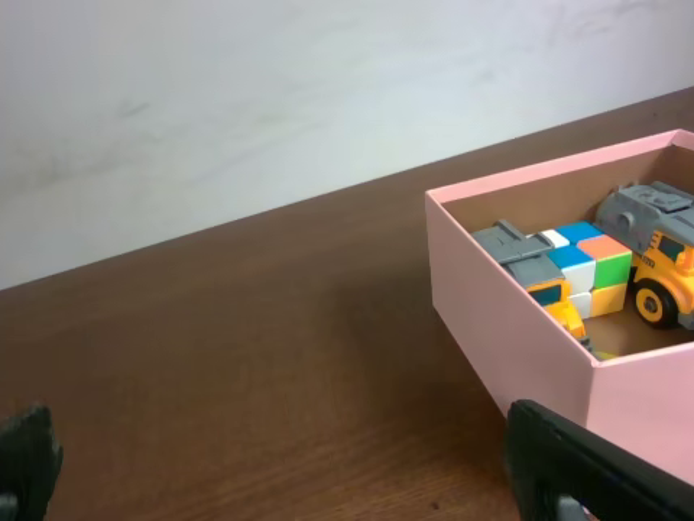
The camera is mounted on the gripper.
Q: Where is the truck near (683, 238) left-right relative to the gripper fingers, and how far? Round it. Tell me briefly.
A: For the truck near (683, 238): 10in right.
Q: How far forward must the end effector still travel before its fingertips draw even with the truck near (683, 238)? Round it. Tell me briefly.
A: 8in forward.
